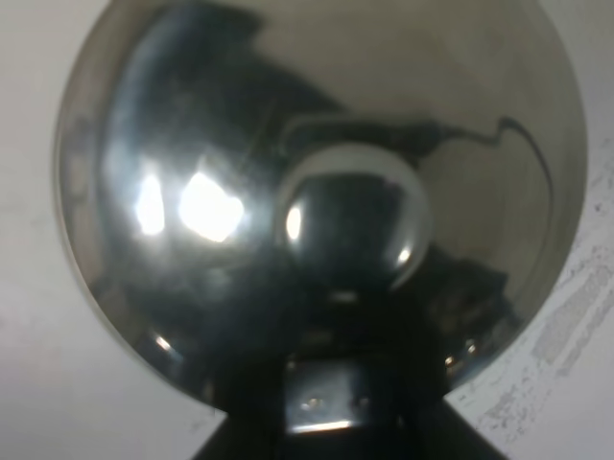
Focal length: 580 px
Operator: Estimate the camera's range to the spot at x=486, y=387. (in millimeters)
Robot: 291mm
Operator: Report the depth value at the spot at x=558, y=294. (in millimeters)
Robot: 286mm
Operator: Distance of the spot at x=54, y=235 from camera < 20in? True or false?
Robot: true
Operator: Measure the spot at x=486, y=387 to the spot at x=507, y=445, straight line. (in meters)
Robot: 0.033m
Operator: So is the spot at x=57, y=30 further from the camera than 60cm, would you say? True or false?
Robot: false
